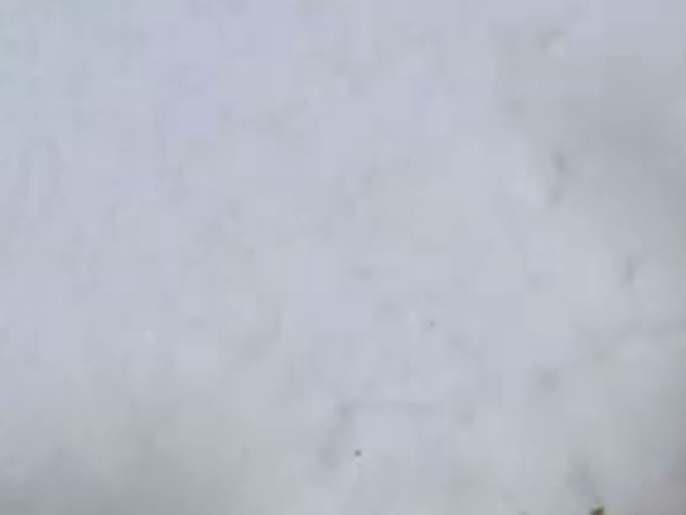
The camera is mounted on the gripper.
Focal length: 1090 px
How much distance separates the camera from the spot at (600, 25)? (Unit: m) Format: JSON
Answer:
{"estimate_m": 0.283}
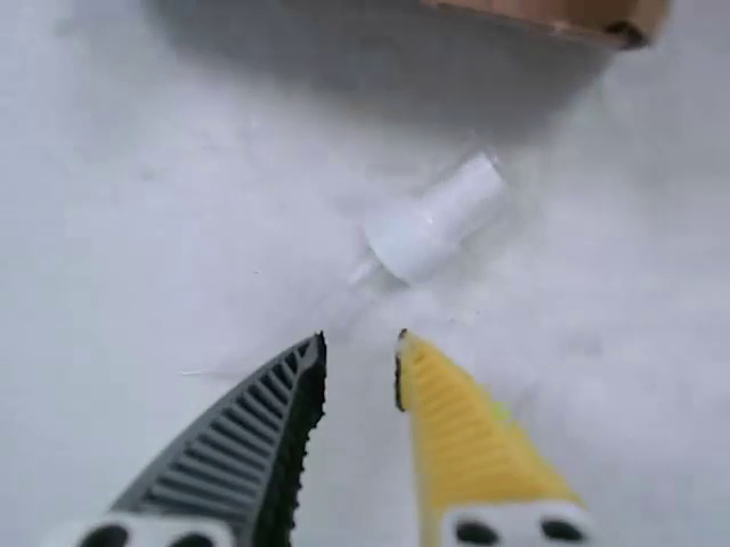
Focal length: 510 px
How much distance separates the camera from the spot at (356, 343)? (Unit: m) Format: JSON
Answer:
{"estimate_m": 0.184}
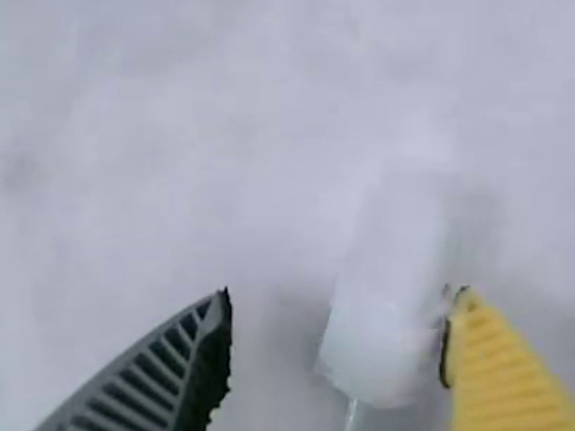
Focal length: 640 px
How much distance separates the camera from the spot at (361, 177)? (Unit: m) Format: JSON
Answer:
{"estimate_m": 0.134}
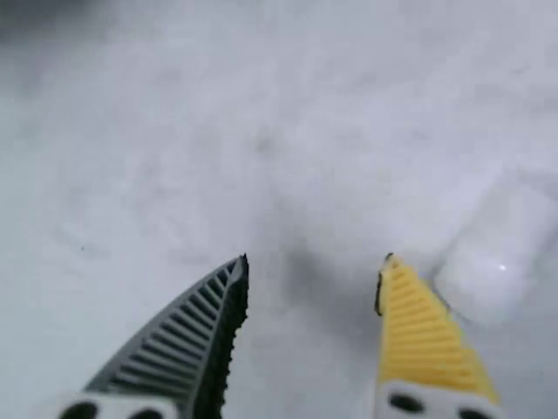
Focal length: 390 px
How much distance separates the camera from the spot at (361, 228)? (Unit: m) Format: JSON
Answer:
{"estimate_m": 0.136}
